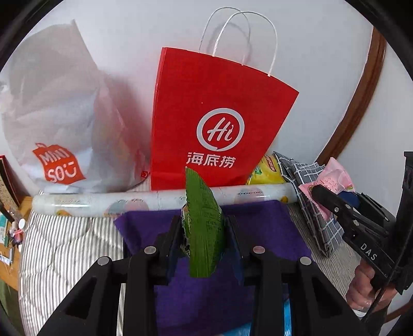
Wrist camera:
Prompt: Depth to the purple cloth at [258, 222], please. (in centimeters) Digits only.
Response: 31.9

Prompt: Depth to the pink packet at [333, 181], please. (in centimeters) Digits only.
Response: 13.9

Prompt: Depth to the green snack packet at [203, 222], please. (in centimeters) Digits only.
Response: 9.4

